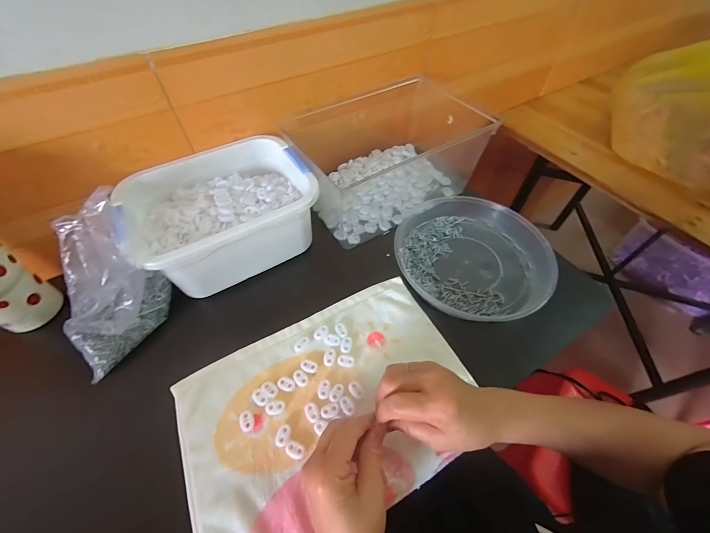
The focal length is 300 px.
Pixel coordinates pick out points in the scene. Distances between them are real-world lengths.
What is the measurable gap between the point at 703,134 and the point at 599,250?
0.769 metres

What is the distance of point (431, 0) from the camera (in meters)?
0.502

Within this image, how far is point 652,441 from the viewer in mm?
289

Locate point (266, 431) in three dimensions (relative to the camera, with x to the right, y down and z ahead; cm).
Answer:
(-10.1, 18.8, 34.2)

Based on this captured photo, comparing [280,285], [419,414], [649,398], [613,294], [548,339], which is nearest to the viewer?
[419,414]

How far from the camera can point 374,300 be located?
44.2 centimetres

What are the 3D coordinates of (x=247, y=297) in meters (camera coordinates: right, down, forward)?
(-0.169, 0.049, 0.473)

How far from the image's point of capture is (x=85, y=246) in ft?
1.173

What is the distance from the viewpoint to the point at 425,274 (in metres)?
0.470

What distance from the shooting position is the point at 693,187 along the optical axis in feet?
2.029

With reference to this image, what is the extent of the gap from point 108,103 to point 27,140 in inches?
4.12

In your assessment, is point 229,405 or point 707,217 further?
point 707,217

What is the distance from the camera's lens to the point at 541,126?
78.8 centimetres

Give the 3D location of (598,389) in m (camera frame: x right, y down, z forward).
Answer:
(0.538, 0.272, 0.661)

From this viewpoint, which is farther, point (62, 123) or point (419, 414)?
point (62, 123)

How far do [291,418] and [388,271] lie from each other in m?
0.267

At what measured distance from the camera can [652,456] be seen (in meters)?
0.284

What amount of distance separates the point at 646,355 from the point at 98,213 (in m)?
1.441

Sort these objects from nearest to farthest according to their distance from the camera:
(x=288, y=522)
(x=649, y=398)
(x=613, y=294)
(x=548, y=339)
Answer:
(x=288, y=522) < (x=649, y=398) < (x=613, y=294) < (x=548, y=339)

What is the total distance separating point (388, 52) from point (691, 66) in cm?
69.5

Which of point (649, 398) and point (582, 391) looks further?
point (649, 398)

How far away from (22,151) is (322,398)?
478 mm

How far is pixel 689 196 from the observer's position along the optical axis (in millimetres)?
614
